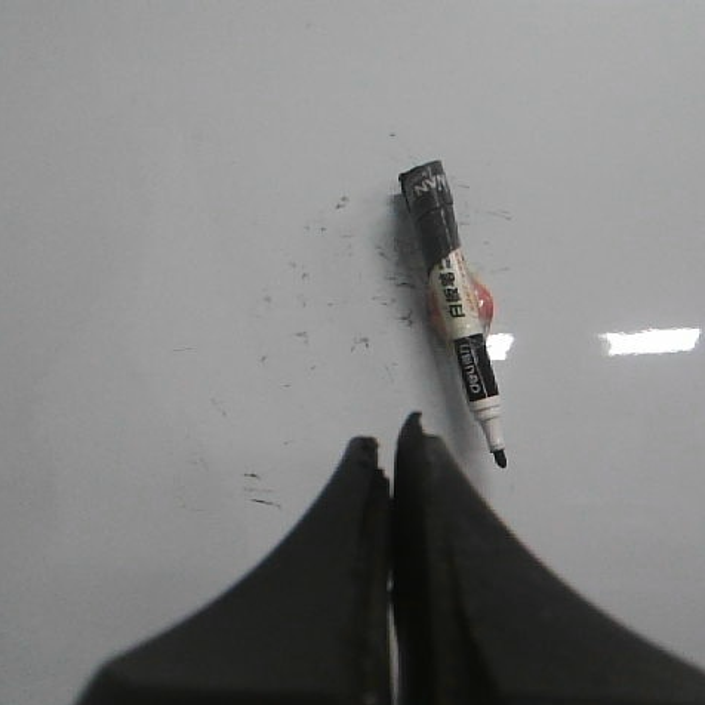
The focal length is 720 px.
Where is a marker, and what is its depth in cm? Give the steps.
Position in the image: (452, 288)
Endpoints: (416, 168), (500, 421)
Size in pixels = √((500 − 416)² + (421 − 168)²) = 267 px
Physical size ≈ 11.8 cm
Depth = focal length × physical size ÷ size in pixels = 720 × 11.8 ÷ 267 = 31.8 cm
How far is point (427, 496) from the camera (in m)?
0.098
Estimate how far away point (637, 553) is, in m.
0.337
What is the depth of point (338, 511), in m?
0.096
